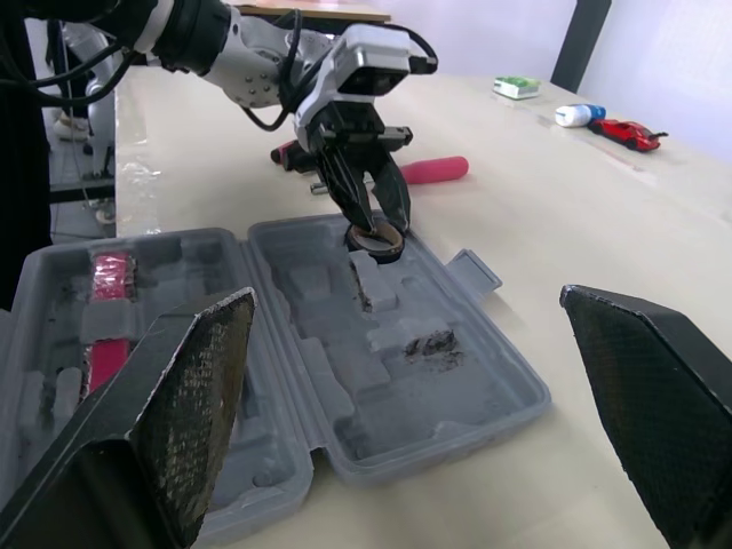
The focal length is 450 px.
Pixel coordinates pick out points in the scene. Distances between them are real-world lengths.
- How far is the spot at (551, 480) from the spot at (467, 216)?
- 23.6 centimetres.
- What's the range from the camera to the spot at (530, 122)?
- 65.2 centimetres.
- Between the spot at (360, 82) and the spot at (551, 480), which is nearer the lens?
- The spot at (551, 480).
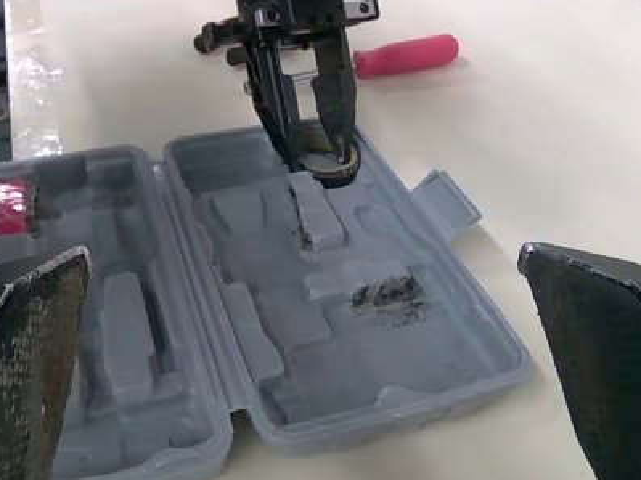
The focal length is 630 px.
- How far is the spot at (58, 341) from the spot at (484, 246)?
- 27.5 centimetres.
- What's the range from the camera to the spot at (449, 406)?
- 24.9 centimetres.
- Between the spot at (484, 246) and the spot at (310, 373), which is nearer the lens?
- The spot at (310, 373).
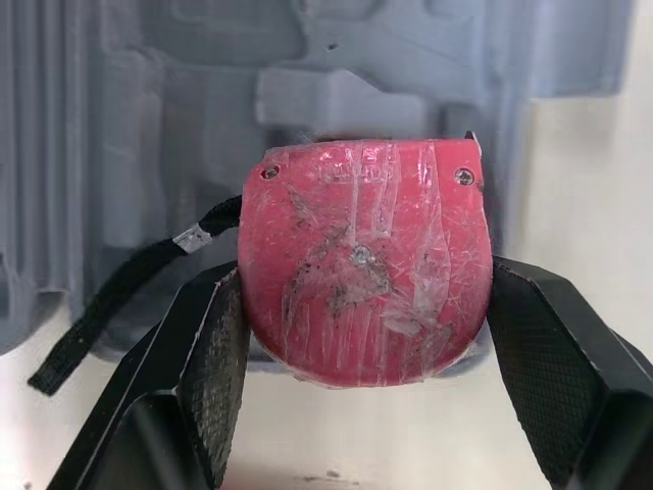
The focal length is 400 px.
- How far is the spot at (620, 38) from the spot at (550, 154)?
- 3.3 centimetres.
- What's the range from the camera to the spot at (367, 92)?
- 10.1 centimetres.
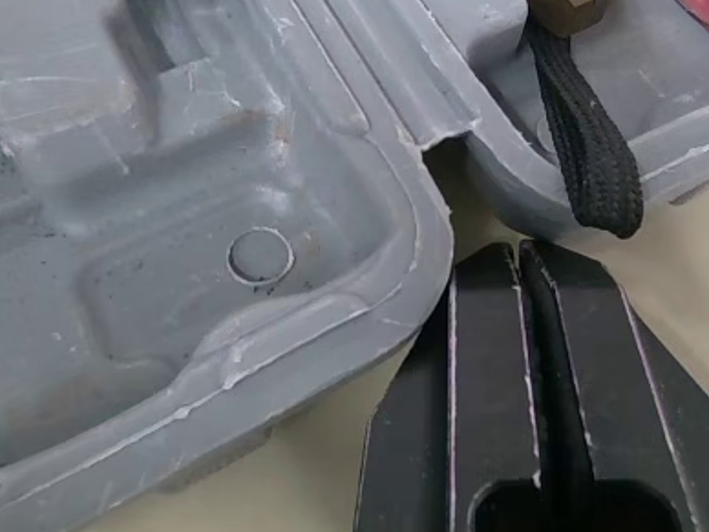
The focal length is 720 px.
- How far is the spot at (455, 357) from the spot at (216, 207)?
- 4.5 centimetres.
- What's the range from the camera to the spot at (72, 421)?
- 8.7 centimetres.
